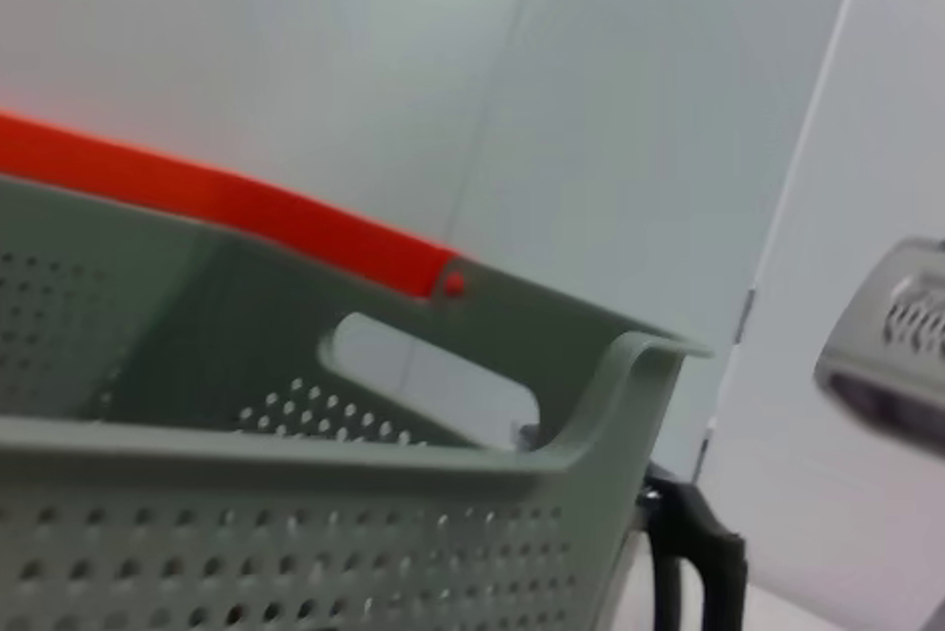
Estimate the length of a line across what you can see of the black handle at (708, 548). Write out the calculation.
Real size ≈ 4.1 cm
Endpoints: (653, 555), (743, 545)
Size in the image = √((743 − 653)² + (555 − 545)²) = 91 px
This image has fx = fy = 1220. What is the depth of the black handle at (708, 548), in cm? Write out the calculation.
Depth = focal length × real size / size in the image = 1220 × 4.1 / 91 = 55.0 cm
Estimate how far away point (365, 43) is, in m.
0.60
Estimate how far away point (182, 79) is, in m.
0.53
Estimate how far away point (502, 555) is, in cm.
32.8
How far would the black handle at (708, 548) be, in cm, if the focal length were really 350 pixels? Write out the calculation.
Depth = focal length × real size / size in the image = 350 × 4.1 / 91 = 15.8 cm
